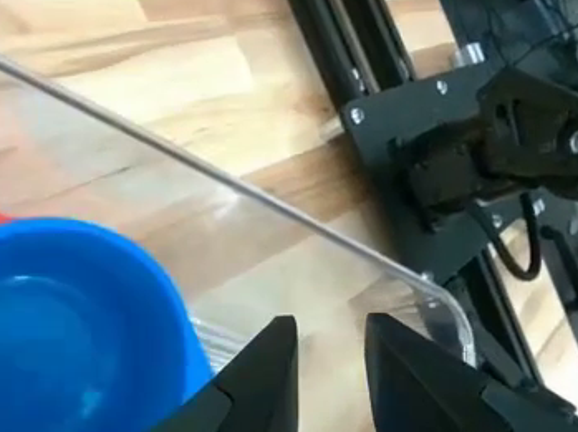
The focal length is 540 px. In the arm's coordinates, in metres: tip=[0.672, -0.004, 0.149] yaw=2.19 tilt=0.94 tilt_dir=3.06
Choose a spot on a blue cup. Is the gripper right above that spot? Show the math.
Blue cup: at (38, 350)
Spot straight below the gripper: (116, 372)
Offset right in the image ≈ -0.022 m
Offset up in the image ≈ 0.007 m
Image right, in the arm's axes = (cos(yaw), sin(yaw)) = (cos(2.19), sin(2.19)) = (-0.580, 0.814)
Image up, in the arm's axes = (-sin(yaw), cos(yaw)) = (-0.814, -0.580)
Move = offset right * image right + offset up * image up = -0.022 * (-0.580, 0.814) + 0.007 * (-0.814, -0.580) = (0.007, -0.022) m
Target = tip + move = (0.672, -0.004) + (0.007, -0.022) = (0.679, -0.026) m
Length of the move = sqrt(0.007^2 + (-0.022)^2) = 0.023 m
Lined up (within 0.02 m)? 0.023 >= 0.02, so no
